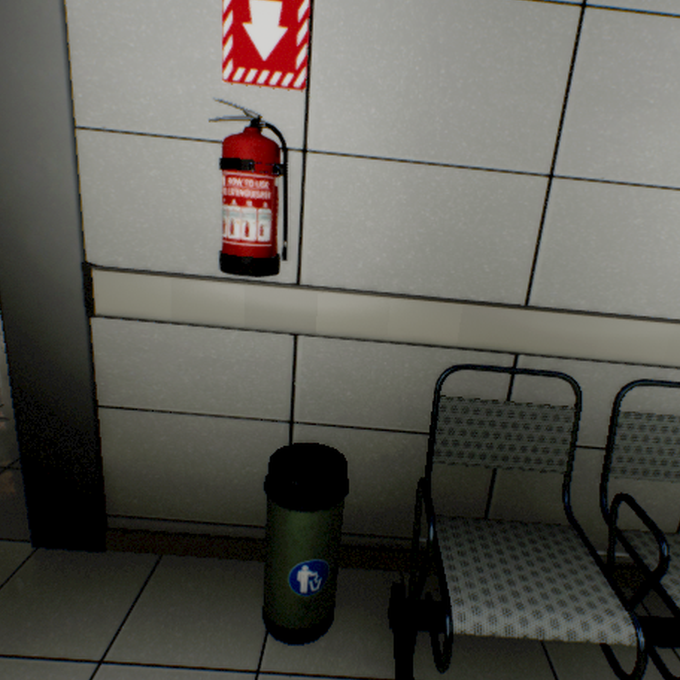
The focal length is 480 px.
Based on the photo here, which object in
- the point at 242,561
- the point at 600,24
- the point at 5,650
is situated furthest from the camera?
the point at 242,561

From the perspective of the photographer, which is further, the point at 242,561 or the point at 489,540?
the point at 242,561

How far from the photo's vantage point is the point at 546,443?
1.70 m

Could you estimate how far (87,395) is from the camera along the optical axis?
1832 millimetres

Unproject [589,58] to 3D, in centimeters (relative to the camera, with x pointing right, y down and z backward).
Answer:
(78, -87, -144)

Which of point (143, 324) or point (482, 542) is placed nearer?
point (482, 542)

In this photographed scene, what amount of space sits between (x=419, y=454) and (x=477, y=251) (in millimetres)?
809

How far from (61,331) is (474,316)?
146 cm

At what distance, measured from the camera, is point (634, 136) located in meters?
1.49

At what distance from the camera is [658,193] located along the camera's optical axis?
5.03 ft

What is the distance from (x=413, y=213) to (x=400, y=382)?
2.01 feet

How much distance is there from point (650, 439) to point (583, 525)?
19.1 inches

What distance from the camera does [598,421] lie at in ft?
5.83

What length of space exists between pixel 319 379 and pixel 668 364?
1.27m

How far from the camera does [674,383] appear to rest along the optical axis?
1.65 m

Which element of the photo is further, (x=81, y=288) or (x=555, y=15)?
(x=81, y=288)

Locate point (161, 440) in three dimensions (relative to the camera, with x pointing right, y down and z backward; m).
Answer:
(-0.68, 0.39, -1.90)

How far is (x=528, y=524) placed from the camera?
1615 mm

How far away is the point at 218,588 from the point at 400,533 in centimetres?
74

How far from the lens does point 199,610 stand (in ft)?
5.82

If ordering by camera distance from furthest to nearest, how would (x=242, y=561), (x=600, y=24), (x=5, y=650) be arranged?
(x=242, y=561) → (x=5, y=650) → (x=600, y=24)

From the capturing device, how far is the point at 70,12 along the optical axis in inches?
59.1

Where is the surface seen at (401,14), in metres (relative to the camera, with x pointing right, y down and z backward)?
(0.19, -0.98, -1.44)
